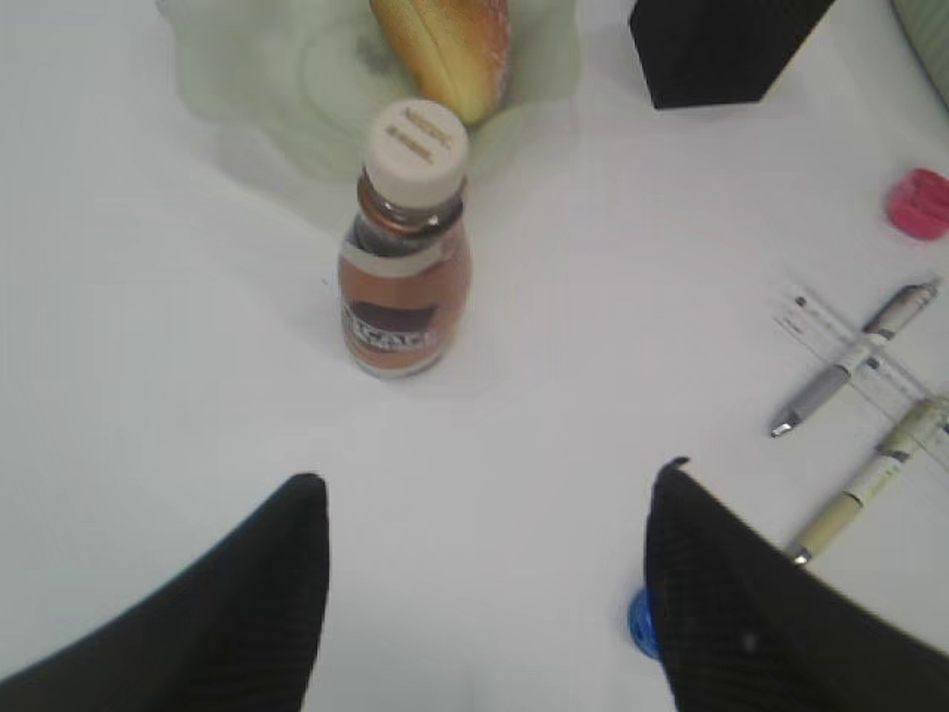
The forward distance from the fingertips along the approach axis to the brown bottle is 152 mm.
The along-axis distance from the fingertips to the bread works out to 309 mm.
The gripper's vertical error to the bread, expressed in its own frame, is 76 mm up.
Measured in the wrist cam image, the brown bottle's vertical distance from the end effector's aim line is 5 mm up.
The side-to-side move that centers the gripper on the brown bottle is 29 mm left.
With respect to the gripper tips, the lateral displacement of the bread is 16 mm left.
